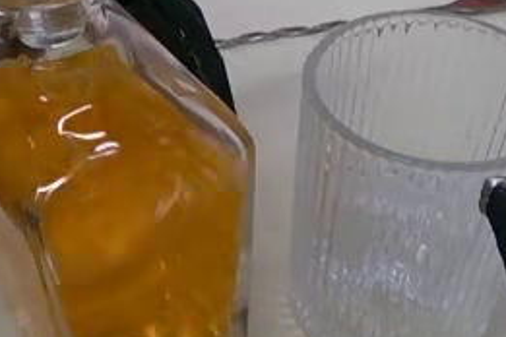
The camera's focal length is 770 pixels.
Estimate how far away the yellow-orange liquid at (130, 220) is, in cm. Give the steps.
Actual size ≈ 4.8 cm
Edge pixels: (41, 261), (246, 168)
Size in pixels = √((246 - 41)² + (261 - 168)²) = 225 px
Distance from the camera = focal length · actual size / size in pixels = 770 · 4.8 / 225 = 16.4 cm
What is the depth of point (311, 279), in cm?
23.6
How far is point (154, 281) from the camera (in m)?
0.17
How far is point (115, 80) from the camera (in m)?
0.17
